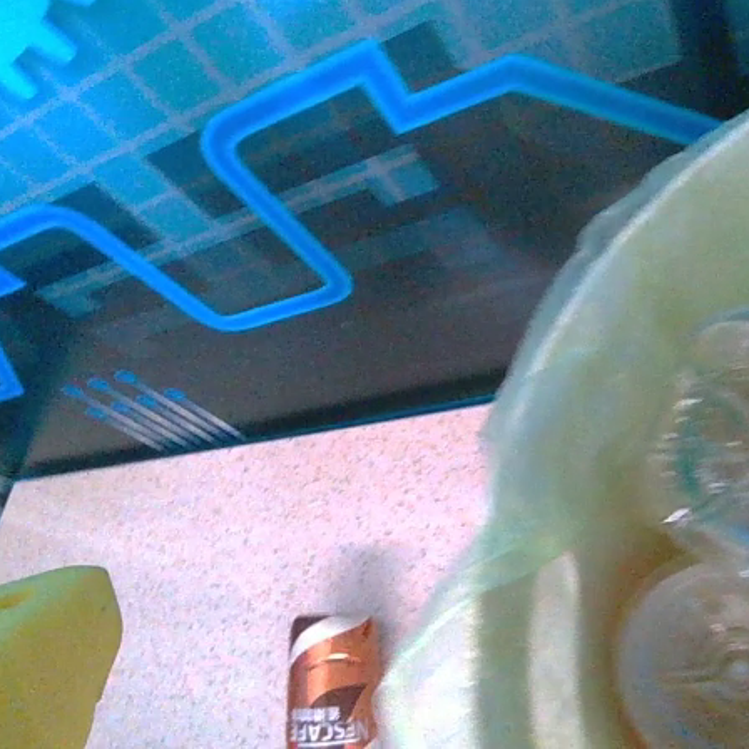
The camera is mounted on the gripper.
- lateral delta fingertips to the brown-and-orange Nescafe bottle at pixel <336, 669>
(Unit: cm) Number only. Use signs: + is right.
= -6.1
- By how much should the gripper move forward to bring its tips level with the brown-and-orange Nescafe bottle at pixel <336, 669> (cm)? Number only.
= 21.1
